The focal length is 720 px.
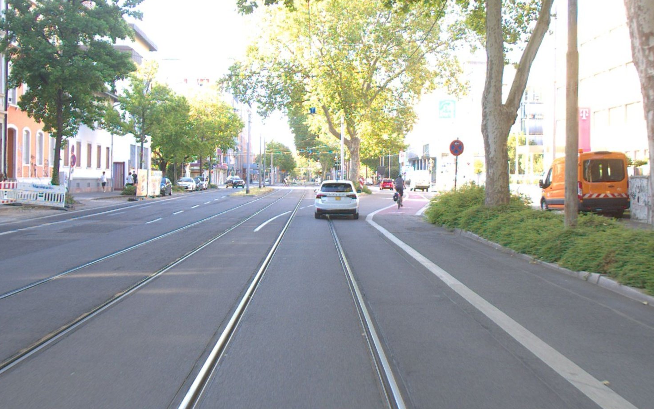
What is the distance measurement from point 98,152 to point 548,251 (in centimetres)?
5097

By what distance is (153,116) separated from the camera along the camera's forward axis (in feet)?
183

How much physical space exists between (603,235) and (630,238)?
2.65 feet

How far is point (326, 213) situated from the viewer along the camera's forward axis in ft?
99.1

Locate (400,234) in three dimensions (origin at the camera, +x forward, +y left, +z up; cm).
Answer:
(2005, -204, -78)

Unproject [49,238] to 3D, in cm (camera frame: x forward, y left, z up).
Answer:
(1804, 692, -81)

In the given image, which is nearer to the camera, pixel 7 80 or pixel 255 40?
pixel 7 80

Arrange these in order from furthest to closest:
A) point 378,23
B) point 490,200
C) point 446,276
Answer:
point 378,23, point 490,200, point 446,276

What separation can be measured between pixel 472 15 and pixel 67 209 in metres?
19.8

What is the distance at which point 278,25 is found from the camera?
58771mm

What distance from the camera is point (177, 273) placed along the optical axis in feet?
37.4

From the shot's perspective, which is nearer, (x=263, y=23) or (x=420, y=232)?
(x=420, y=232)

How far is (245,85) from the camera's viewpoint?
6619 centimetres

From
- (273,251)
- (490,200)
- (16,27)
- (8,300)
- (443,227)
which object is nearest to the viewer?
(8,300)

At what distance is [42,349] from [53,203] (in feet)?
93.9

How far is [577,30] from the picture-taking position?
14.2 meters

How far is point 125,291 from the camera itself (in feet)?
31.7

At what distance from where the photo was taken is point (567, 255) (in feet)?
42.5

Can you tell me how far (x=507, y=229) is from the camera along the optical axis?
17.1 metres

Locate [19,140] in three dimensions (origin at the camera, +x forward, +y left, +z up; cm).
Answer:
(4233, 1808, 358)

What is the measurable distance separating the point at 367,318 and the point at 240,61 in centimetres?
6036

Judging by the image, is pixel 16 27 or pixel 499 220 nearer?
pixel 499 220

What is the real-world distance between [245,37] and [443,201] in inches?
1851
